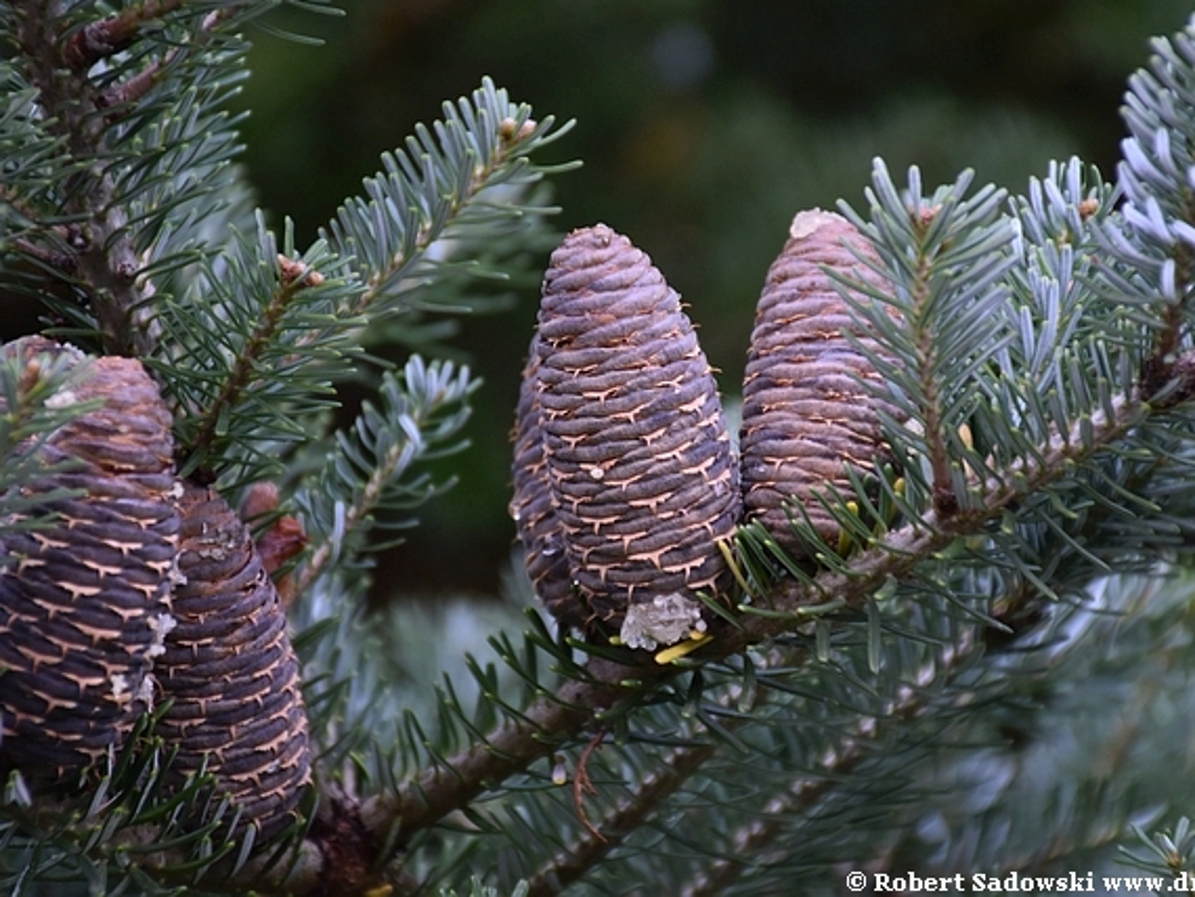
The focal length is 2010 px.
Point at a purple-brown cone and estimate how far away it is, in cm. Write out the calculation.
Pixel: (629, 441)
Opposite edges: (596, 227), (663, 642)
Apparent size = √((663 - 596)² + (642 - 227)²) = 420 px
Real size ≈ 7.3 cm
Distance from the camera = focal length × real size / apparent size = 2010 × 7.3 / 420 = 34.9 cm
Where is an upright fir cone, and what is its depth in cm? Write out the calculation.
Pixel: (84, 577)
Opposite edges: (47, 778), (126, 359)
Apparent size = √((126 - 47)² + (778 - 359)²) = 426 px
Real size ≈ 7.0 cm
Distance from the camera = focal length × real size / apparent size = 2010 × 7.0 / 426 = 33.0 cm
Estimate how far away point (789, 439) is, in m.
0.360
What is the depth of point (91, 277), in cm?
36.2
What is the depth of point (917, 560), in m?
0.349
